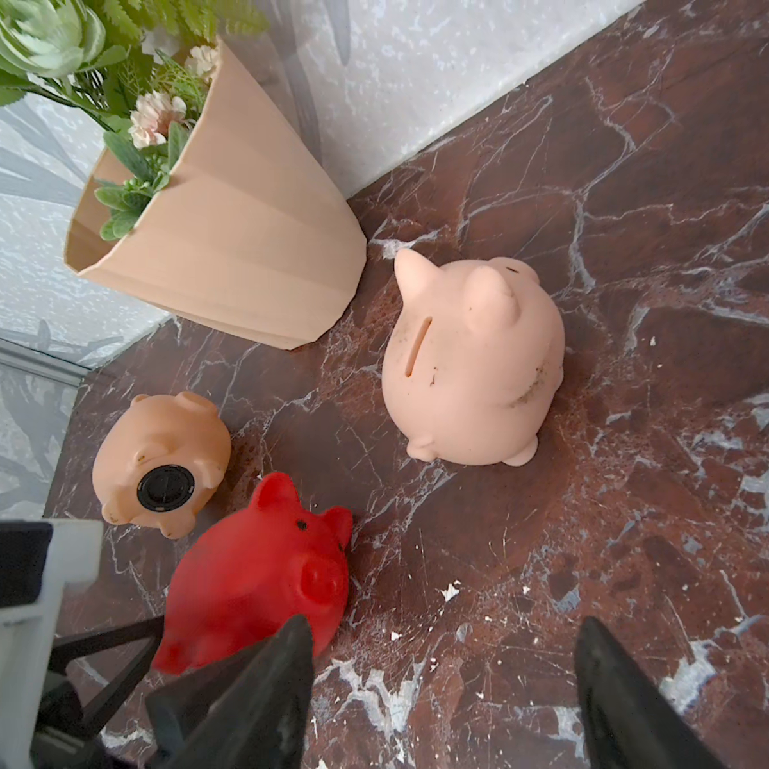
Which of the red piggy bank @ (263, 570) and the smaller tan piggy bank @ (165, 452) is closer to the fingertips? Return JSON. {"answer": "red piggy bank"}
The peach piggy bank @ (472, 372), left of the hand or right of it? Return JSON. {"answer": "right"}
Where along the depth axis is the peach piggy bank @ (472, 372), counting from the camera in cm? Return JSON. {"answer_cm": 21.6}
